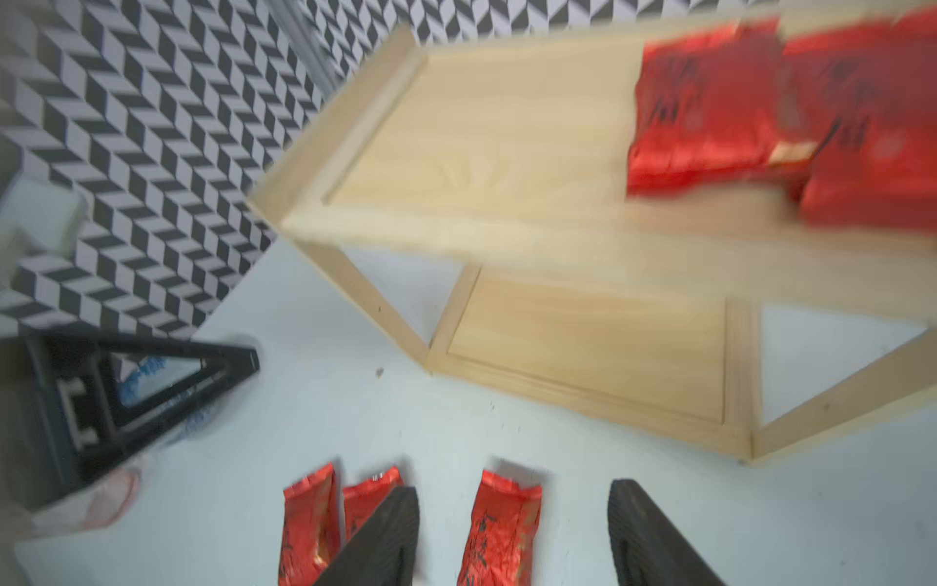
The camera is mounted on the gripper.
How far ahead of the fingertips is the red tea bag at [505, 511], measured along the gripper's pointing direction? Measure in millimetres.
About 102 millimetres along the axis.
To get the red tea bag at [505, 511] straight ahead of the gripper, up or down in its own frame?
Move down.
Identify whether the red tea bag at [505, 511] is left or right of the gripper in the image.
Right!
